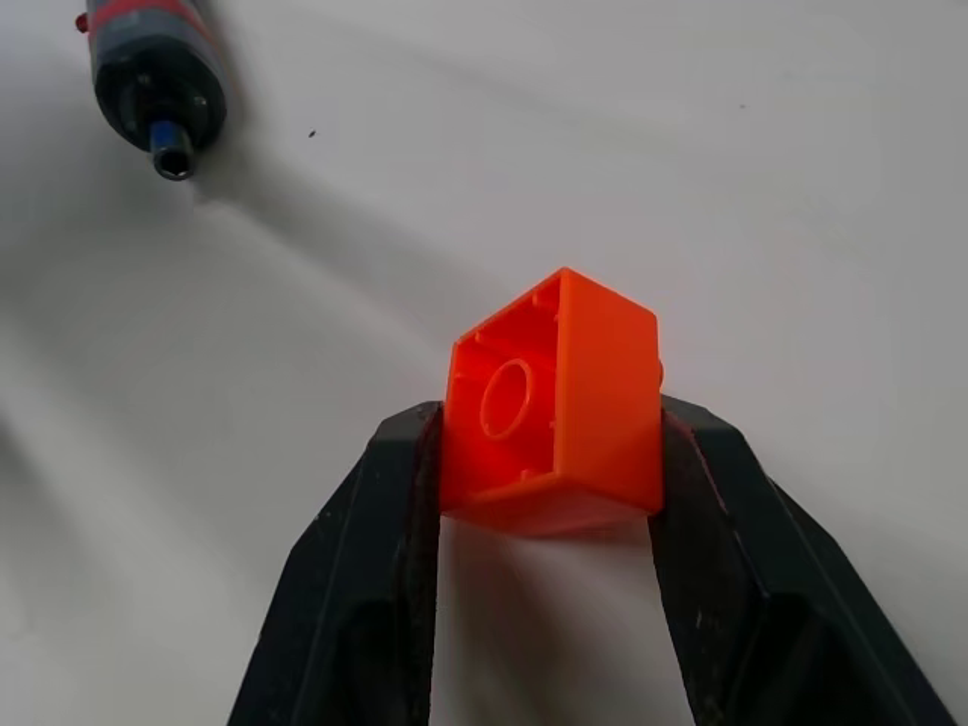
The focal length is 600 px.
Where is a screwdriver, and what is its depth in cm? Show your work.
Pixel: (152, 74)
Edges: (98, 99), (222, 68)
Apparent size = sqrt((222 - 98)^2 + (99 - 68)^2) = 128 px
True size: about 3.6 cm
Distance = focal length * true size / apparent size = 600 * 3.6 / 128 = 16.9 cm
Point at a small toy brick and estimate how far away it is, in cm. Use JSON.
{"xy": [555, 406], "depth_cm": 8.3}
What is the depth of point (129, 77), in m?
0.16
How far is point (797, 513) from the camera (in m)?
0.07
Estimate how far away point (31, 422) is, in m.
0.14
